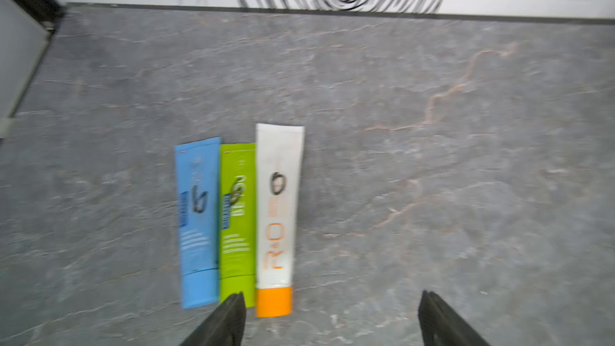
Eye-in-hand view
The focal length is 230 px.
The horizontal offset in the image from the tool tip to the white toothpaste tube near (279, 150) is 5 cm to the left.
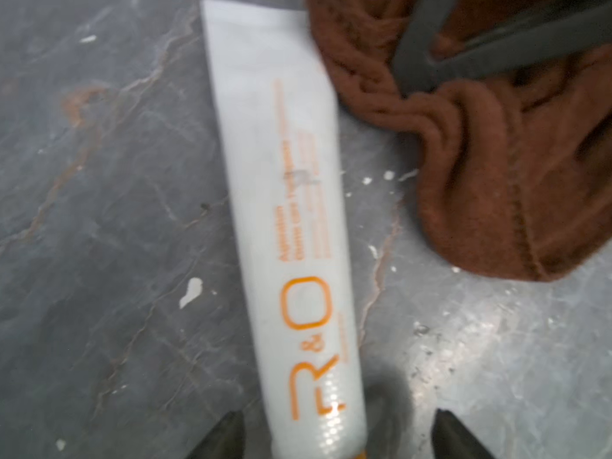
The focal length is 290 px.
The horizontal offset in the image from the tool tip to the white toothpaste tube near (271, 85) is 2 cm to the left.
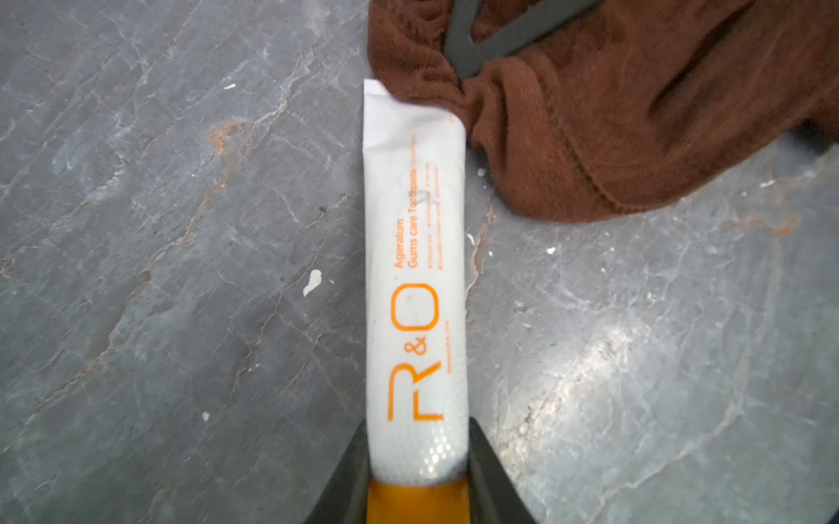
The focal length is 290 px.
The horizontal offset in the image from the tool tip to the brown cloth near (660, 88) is 11 cm to the right.
